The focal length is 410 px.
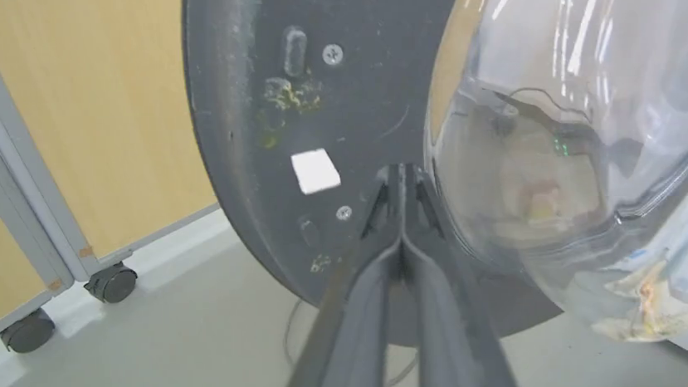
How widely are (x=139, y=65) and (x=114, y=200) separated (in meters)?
0.22

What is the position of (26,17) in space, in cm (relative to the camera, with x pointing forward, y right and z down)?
(49.4, -36.6, -20.4)

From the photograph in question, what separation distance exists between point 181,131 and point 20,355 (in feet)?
1.42

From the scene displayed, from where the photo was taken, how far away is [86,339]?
0.74 m

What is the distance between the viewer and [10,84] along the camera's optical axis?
52.4 cm

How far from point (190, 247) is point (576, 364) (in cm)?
73.7

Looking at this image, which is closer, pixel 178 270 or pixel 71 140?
pixel 71 140

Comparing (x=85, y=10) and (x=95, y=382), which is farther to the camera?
(x=95, y=382)

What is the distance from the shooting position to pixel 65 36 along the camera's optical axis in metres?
0.53

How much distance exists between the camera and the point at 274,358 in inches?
26.31

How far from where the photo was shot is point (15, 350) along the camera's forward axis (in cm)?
71.6

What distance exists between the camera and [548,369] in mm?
584

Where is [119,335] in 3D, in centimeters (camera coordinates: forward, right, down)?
(73.9, -36.1, 22.7)

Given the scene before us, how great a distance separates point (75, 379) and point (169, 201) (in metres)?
0.29

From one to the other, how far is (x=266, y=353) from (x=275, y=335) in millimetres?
30

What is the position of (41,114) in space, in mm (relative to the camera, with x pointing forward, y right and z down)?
(563, -385, -103)

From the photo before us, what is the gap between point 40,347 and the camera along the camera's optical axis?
735mm

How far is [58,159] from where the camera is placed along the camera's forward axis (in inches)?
23.96

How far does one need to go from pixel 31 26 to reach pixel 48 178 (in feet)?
0.69

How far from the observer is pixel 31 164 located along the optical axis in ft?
1.94

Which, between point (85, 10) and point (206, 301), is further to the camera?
point (206, 301)
